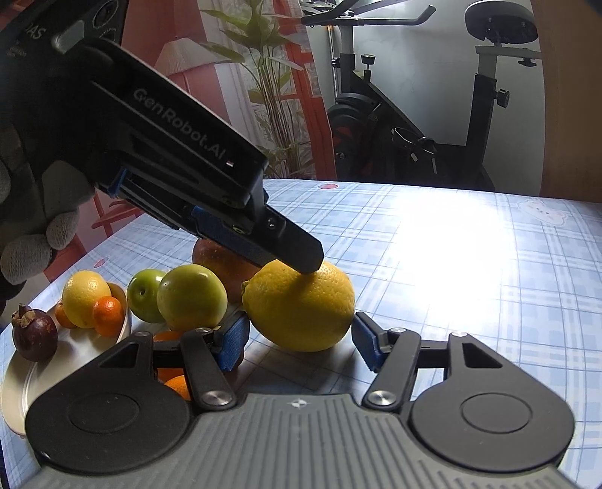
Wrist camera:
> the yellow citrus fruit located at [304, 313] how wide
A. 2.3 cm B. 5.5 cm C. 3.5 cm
B
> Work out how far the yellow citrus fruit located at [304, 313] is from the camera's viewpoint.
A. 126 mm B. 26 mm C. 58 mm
A
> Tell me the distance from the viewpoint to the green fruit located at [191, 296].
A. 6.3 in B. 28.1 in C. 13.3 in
A
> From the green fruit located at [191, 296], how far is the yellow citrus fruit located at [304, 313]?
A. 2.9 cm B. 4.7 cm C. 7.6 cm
C
